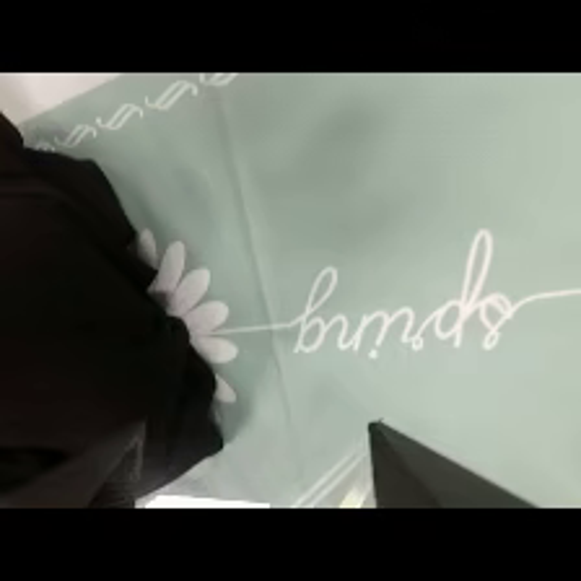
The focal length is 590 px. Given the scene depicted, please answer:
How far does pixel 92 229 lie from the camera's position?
0.31 m

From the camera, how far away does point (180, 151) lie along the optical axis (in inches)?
11.48

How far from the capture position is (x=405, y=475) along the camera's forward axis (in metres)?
0.16

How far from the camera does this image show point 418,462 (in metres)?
0.16

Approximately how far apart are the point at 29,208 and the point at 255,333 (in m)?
0.13

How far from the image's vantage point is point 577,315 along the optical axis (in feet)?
0.71

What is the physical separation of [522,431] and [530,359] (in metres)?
0.03

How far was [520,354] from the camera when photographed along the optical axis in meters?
0.23

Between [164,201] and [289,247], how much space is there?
2.98 inches

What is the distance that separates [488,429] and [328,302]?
8.6cm

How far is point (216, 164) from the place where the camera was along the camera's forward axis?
28.2cm

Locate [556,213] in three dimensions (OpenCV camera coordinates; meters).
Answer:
(0.107, -0.039, 0.211)

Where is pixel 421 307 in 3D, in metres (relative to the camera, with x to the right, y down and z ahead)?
(0.070, -0.007, 0.245)

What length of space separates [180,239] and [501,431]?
0.18 m

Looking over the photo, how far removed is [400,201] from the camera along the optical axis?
0.24 m

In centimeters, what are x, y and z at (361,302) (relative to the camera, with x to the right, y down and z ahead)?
(4.8, -0.9, 25.9)

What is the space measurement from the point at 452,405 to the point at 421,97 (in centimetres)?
12.5

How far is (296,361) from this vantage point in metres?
0.29
